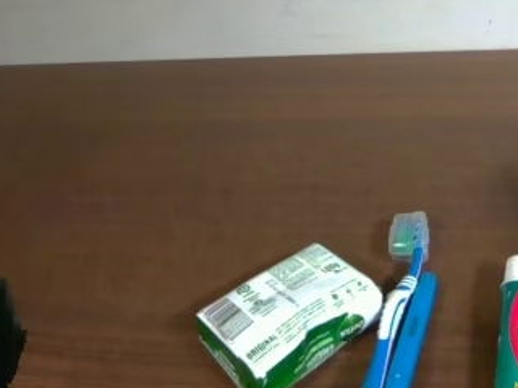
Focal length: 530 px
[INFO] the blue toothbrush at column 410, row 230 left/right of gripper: Right
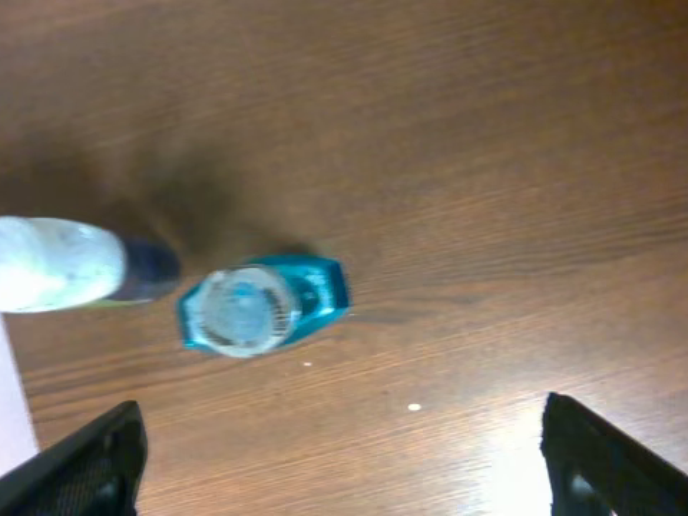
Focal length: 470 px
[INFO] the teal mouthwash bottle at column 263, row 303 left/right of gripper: Left
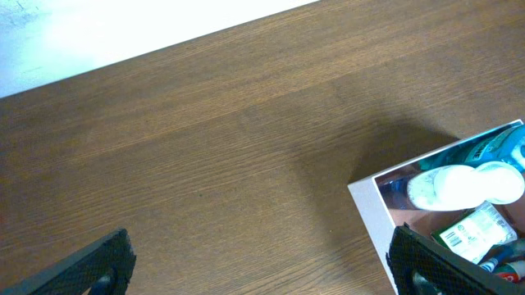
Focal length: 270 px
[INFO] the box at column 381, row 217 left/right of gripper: Right
